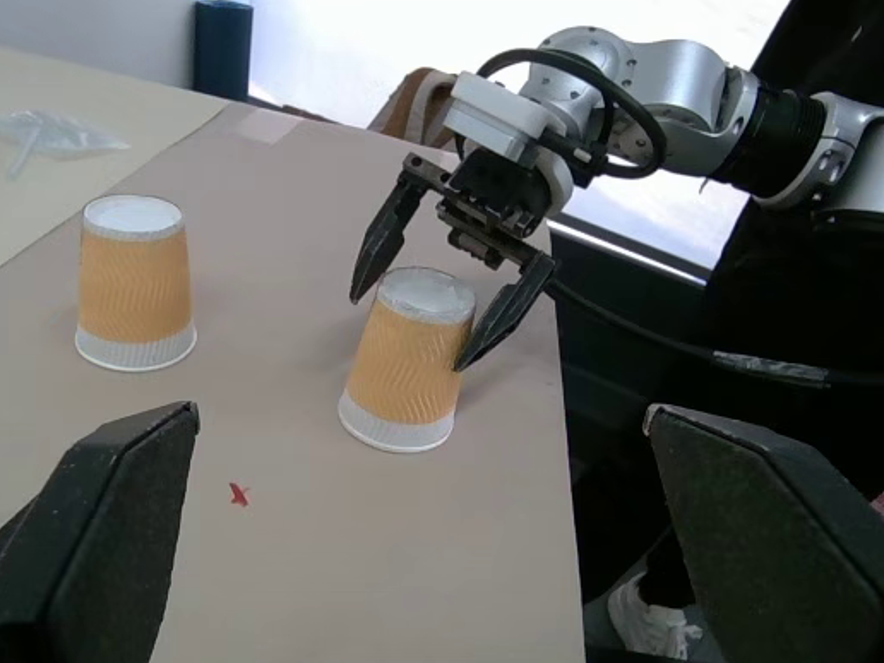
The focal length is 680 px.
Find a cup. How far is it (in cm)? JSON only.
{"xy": [134, 254], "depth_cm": 35.6}
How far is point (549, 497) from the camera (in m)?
0.361
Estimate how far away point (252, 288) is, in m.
0.479
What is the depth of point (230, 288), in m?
0.476
